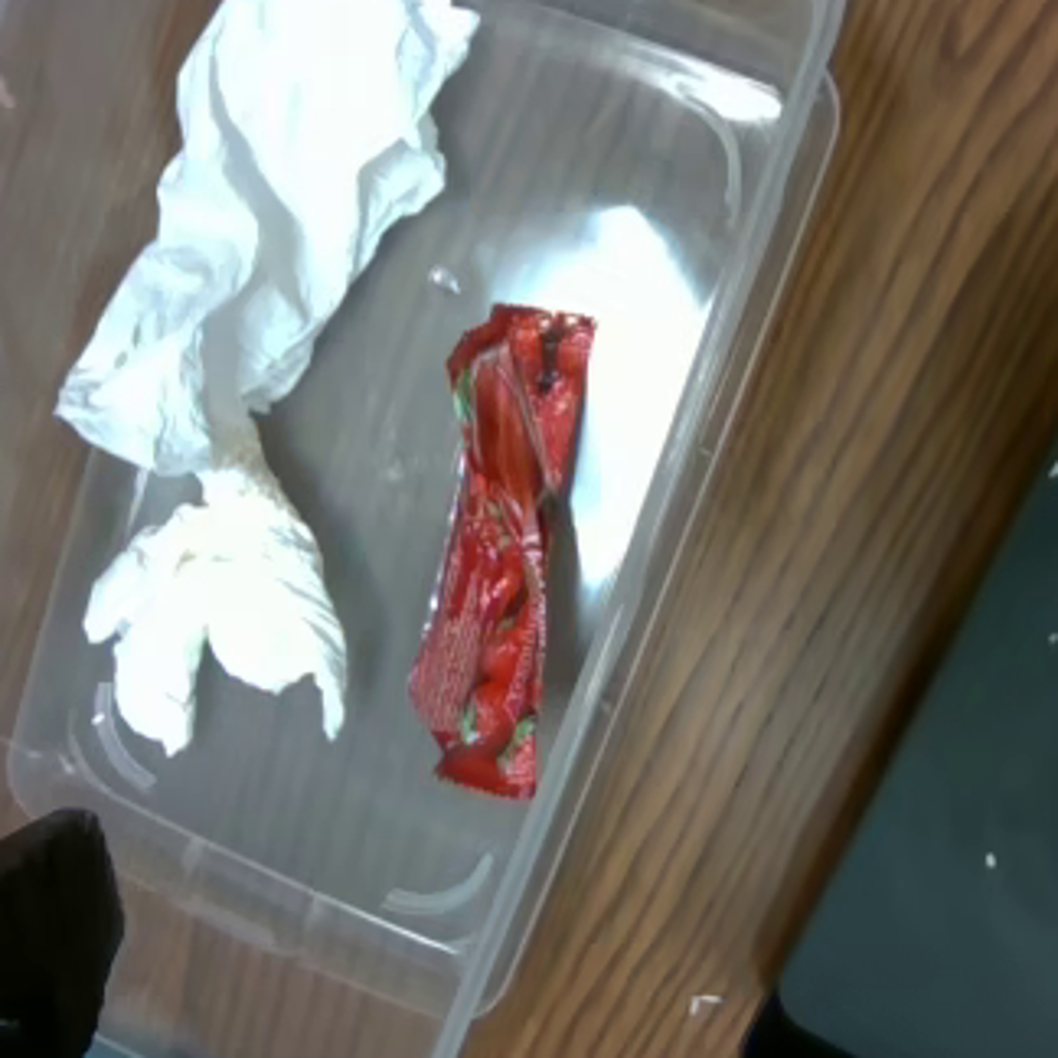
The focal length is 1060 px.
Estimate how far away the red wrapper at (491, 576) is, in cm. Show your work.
Real size ≈ 13.5 cm
Edge pixels: (465, 785), (525, 309)
Apparent size = sqrt((525 - 465)^2 + (785 - 309)^2) = 480 px
Depth = focal length * real size / apparent size = 1060 * 13.5 / 480 = 29.8 cm
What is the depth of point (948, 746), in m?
0.315
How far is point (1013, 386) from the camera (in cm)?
30.6
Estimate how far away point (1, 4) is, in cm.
23.8
